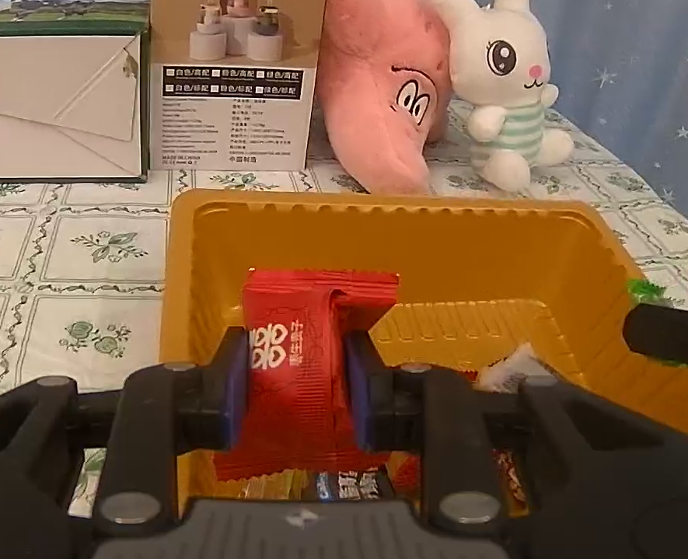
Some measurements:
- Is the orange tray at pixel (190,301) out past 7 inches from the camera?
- yes
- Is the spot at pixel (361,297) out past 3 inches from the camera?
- yes
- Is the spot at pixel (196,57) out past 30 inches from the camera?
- no
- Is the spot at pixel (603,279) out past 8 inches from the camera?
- yes
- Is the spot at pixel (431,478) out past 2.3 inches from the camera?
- yes
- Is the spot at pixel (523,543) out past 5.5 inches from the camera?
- no
